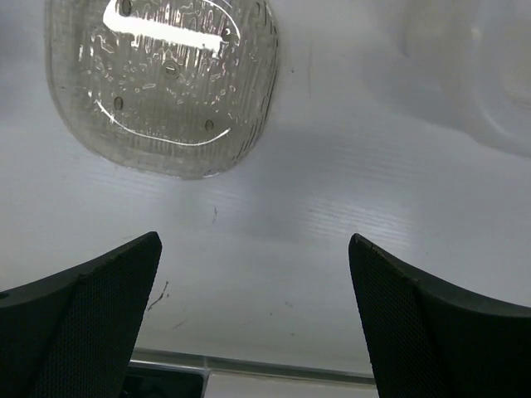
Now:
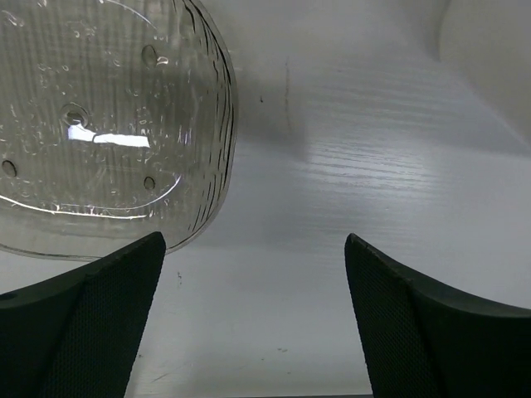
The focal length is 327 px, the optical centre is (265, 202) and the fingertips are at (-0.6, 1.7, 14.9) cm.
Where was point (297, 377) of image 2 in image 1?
[300, 342]
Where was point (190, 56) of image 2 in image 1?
[252, 34]
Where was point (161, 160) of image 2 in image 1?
[220, 109]
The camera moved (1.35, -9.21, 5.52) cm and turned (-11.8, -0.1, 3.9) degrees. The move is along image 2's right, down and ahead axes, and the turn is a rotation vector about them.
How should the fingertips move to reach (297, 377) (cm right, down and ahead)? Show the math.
In image 1: (300, 342)
Lens distortion: small
Without the rotation = (300, 342) rotated by (11.8, 0.1, -3.9) degrees = (305, 265)
Shift in y = 265 - 377 = -112 px
Pixels from centre = 265 - 202 = 63 px
Depth = (focal length * move down - pixels from centre * move ahead) / shift = (327 * (-9.21) - 63 * 5.52) / (-112) = (-3011.67 - 347.76) / (-112) = -3359.43 / (-112) = 30.0 cm
Right of the camera ~ 3.0 cm
Down from the camera ~ 16.3 cm
Offset = (right, down, depth) - fingertips = (3.0, 16.3, 30.0) - (-0.6, 1.7, 14.9) = (3.6, 14.6, 15.1) cm
Between the fingers? no
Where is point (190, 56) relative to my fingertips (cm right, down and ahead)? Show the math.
In image 1: (252, 34)
Lens distortion: small
Without the rotation = (252, 34) rotated by (11.8, 0.1, -3.9) degrees = (235, -61)
Shift in y = -61 - 56 = -117 px
Pixels from centre = -61 - 202 = -263 px
Depth = (focal length * move down - pixels from centre * move ahead) / shift = (327 * (-9.21) - (-263) * 5.52) / (-117) = (-3011.67 - (-1451.76)) / (-117) = -1559.91 / (-117) = 13.3 cm
Right of the camera = (x - centre x) * depth / focal length = (190 - 265) * 13.3 / 327 = -3.1 cm
Down from the camera = (y - centre y) * depth / focal length = (56 - 202) * 13.3 / 327 = -5.9 cm
Offset = (right, down, depth) - fingertips = (-3.1, -5.9, 13.3) - (-0.6, 1.7, 14.9) = (-2.5, -7.6, -1.6) cm
Between the fingers? no
